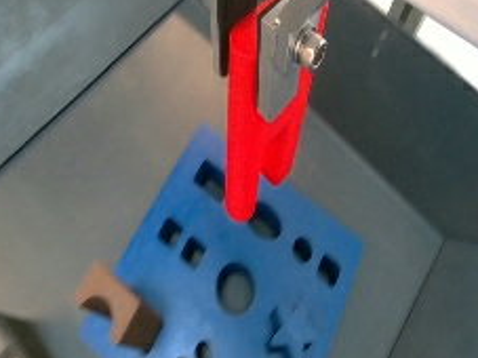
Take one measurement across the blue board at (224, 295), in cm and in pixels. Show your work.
Actual size ≈ 22.8 cm
Edges: (133, 241), (325, 355)
Apparent size = √((325 − 133)² + (355 − 241)²) = 223 px
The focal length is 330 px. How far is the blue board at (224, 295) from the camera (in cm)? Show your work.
Depth = focal length × actual size ÷ apparent size = 330 × 22.8 ÷ 223 = 33.7 cm
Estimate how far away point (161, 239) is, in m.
0.394
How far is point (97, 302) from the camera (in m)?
0.273
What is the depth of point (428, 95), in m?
0.373
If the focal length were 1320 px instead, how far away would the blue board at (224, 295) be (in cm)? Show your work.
Depth = focal length × actual size ÷ apparent size = 1320 × 22.8 ÷ 223 = 135.0 cm
